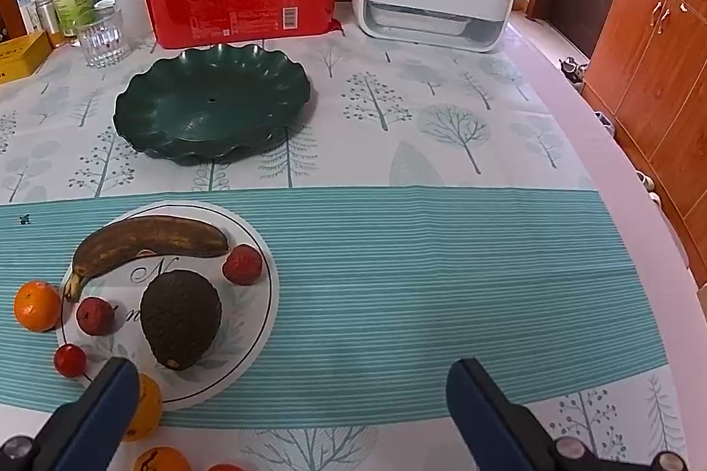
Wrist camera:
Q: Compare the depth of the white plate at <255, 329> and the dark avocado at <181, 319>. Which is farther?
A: That's the white plate.
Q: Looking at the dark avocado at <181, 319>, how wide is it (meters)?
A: About 0.060 meters.
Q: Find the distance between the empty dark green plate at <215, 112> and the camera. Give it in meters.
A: The camera is 0.468 meters from the empty dark green plate at <215, 112>.
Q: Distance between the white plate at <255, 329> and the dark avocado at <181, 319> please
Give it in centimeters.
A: Approximately 6.9 centimeters.
